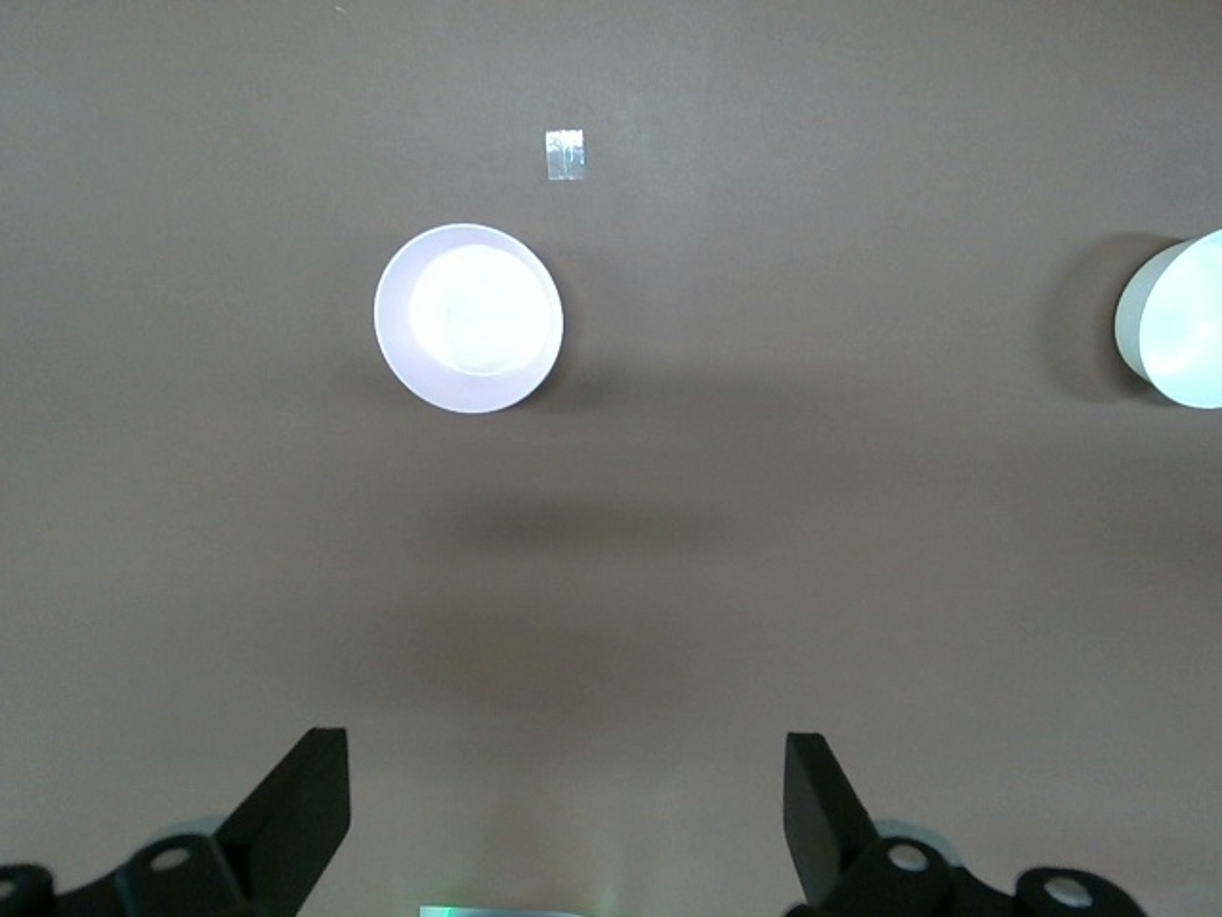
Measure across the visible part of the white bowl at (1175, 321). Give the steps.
Physical size ~ 9.9 cm
Opposite edges: (1167, 249), (1167, 398)
Size in the image = 398 - 249 = 149 px
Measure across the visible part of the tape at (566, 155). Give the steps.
Physical size ~ 3.1 cm
Opposite edges: (566, 130), (566, 180)
Size in the image = 180 - 130 = 50 px
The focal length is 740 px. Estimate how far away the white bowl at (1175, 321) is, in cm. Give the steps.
Depth = focal length * physical size / size in the image = 740 * 9.9 / 149 = 49.2 cm
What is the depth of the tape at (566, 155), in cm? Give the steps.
Depth = focal length * physical size / size in the image = 740 * 3.1 / 50 = 45.9 cm
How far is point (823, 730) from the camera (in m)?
0.624
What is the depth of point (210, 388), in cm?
53.1
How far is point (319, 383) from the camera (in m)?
0.530
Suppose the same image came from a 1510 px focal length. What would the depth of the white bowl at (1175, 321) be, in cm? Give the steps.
Depth = focal length * physical size / size in the image = 1510 * 9.9 / 149 = 100.3 cm
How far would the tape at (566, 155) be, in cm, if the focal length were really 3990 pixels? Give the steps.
Depth = focal length * physical size / size in the image = 3990 * 3.1 / 50 = 247.4 cm
